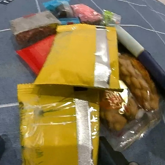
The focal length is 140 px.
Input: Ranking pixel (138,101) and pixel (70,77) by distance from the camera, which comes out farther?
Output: pixel (138,101)
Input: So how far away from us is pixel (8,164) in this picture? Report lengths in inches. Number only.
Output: 3.5
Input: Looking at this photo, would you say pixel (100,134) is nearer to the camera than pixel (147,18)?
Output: yes
